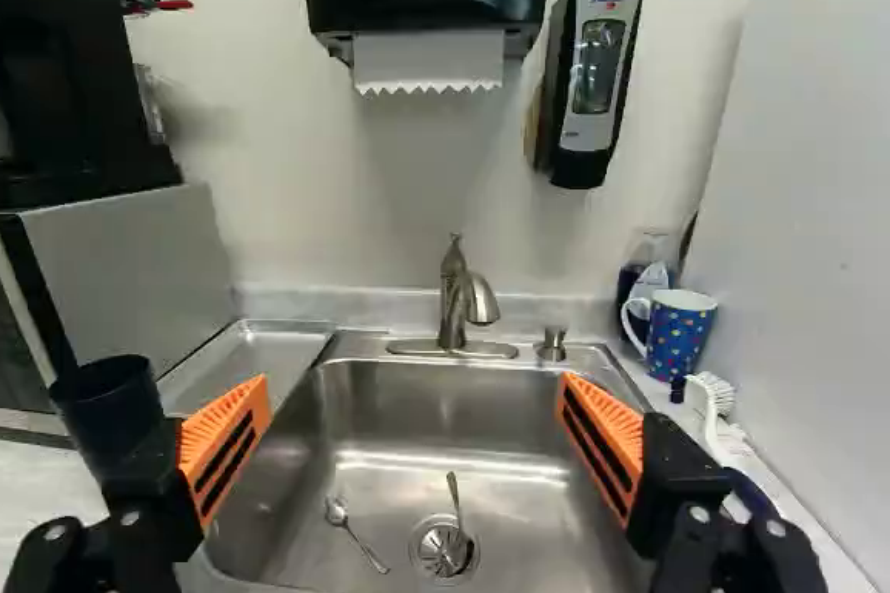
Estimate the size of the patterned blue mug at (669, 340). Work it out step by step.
Physical size: about 15.4 cm
Endpoints: (669, 290), (669, 381)
Size in the image = 381 - 290 = 91 px
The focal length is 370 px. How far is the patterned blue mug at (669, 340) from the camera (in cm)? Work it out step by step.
Depth = focal length * physical size / size in the image = 370 * 15.4 / 91 = 62.6 cm
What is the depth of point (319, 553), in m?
0.579
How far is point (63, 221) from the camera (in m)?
0.446
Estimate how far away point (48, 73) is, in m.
0.461
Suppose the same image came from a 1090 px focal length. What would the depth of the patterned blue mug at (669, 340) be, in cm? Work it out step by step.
Depth = focal length * physical size / size in the image = 1090 * 15.4 / 91 = 184.5 cm
